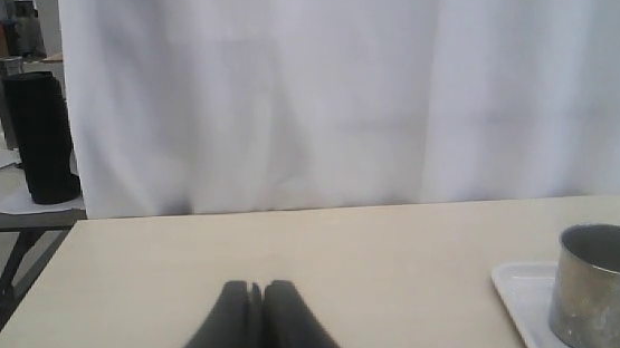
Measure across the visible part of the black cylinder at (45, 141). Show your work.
Physical size ~ 17.9 cm
Edges: (28, 72), (61, 202)
Apparent size = sqrt((61 - 28)**2 + (202 - 72)**2) = 134 px
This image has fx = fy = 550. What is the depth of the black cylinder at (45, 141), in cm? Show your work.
Depth = focal length * physical size / apparent size = 550 * 17.9 / 134 = 73.5 cm
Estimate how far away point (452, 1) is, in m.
0.583
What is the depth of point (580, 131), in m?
0.653
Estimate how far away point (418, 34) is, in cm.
59.7
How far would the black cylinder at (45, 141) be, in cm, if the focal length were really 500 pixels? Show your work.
Depth = focal length * physical size / apparent size = 500 * 17.9 / 134 = 66.8 cm
